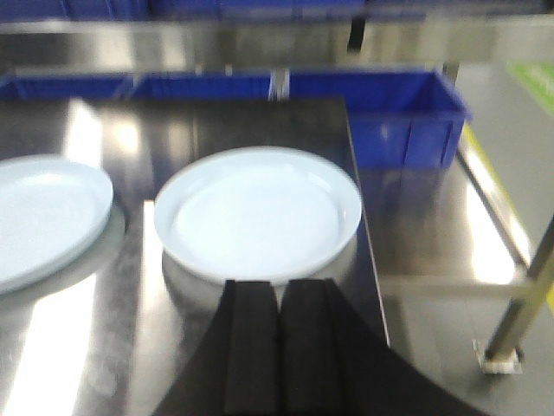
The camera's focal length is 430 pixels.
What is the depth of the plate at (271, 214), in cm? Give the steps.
Physical size ≈ 17.9 cm
Edge pixels: (155, 213), (360, 216)
Size in the image = √((360 - 155)² + (216 - 213)²) = 205 px
Distance from the camera = focal length · physical size / size in the image = 430 · 17.9 / 205 = 37.5 cm
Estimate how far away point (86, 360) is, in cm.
28.8
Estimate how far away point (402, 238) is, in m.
0.971
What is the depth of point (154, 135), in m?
0.532
